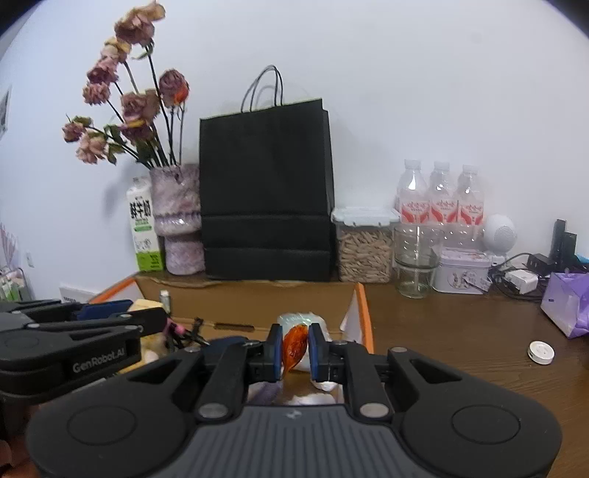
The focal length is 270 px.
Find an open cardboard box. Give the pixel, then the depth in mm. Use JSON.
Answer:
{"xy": [257, 297], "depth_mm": 345}

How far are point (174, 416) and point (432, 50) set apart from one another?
681 mm

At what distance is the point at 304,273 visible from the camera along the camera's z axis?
0.502 m

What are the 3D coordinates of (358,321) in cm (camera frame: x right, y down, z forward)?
(6.2, 5.5, 26.1)

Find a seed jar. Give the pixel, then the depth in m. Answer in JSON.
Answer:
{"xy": [364, 246], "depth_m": 0.468}

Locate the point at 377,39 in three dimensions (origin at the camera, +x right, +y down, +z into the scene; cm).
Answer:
(17.4, -48.2, 41.5)

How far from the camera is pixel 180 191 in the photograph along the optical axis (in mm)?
514

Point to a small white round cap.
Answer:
(540, 352)

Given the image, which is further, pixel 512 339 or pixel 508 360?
pixel 512 339

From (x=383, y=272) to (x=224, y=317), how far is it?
0.288m

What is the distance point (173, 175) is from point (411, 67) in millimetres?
545

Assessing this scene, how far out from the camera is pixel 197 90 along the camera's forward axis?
0.539m

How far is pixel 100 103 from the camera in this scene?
419 mm

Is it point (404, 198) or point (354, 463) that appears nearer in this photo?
point (354, 463)

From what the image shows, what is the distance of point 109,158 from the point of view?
0.463 metres

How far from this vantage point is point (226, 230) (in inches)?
20.44

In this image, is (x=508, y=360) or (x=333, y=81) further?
(x=333, y=81)

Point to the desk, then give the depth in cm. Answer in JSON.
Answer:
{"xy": [460, 331], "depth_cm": 31.9}

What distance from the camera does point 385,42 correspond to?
41.2cm

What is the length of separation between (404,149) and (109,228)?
877mm

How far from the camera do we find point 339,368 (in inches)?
3.58
